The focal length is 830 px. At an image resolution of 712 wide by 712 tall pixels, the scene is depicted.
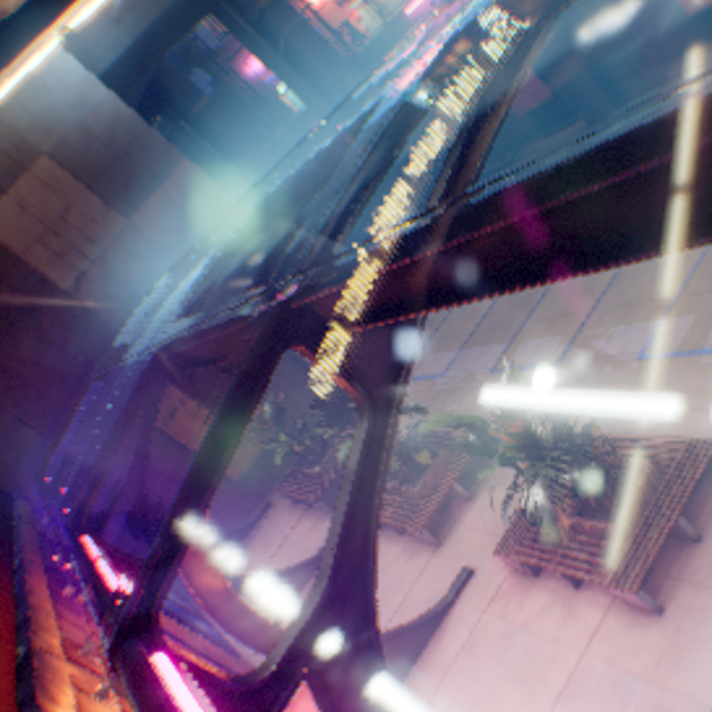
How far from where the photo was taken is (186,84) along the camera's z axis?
48.9m

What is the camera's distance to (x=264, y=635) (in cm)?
1416

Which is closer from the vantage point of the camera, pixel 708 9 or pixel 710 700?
pixel 710 700

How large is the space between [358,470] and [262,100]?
166ft

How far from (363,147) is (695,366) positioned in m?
7.33

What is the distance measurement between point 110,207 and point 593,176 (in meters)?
27.8

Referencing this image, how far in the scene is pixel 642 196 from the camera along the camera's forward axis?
3.32m

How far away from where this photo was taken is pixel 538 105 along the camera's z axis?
104ft

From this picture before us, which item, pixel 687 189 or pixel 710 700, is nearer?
pixel 687 189

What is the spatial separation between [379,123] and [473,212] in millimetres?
5910

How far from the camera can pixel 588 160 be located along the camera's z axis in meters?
3.50

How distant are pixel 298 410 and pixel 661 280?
16.6 meters

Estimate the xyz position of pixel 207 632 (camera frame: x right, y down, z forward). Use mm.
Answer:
(-3558, 7020, 21579)

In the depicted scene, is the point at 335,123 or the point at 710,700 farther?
the point at 335,123

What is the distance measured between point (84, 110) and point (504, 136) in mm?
16173

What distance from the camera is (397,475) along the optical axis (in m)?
18.7

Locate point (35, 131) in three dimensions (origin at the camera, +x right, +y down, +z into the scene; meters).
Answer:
(-9.52, -6.79, 28.96)

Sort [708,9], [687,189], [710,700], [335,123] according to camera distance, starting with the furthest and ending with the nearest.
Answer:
1. [708,9]
2. [335,123]
3. [710,700]
4. [687,189]

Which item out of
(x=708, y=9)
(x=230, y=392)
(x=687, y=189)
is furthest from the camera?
(x=708, y=9)

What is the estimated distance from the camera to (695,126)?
9.21ft

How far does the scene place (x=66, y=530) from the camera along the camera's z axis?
522 inches

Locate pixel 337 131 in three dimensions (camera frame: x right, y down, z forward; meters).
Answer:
(-0.17, -3.86, 15.25)

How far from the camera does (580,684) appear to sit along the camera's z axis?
11114mm
